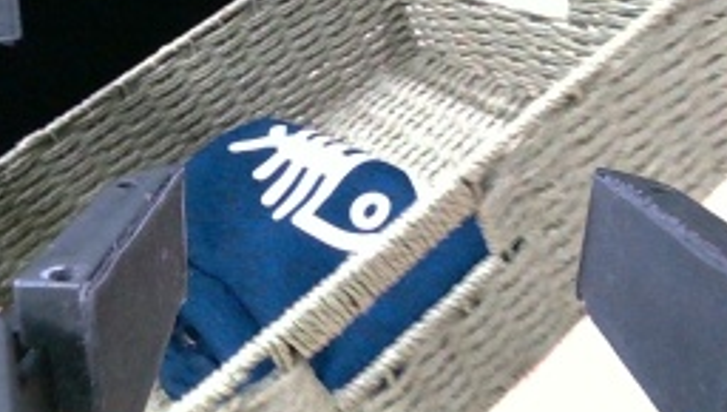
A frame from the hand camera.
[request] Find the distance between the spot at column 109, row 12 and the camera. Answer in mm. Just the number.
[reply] 936
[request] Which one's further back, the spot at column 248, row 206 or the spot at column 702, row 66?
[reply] spot at column 248, row 206
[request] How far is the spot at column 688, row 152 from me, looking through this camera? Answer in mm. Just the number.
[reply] 292
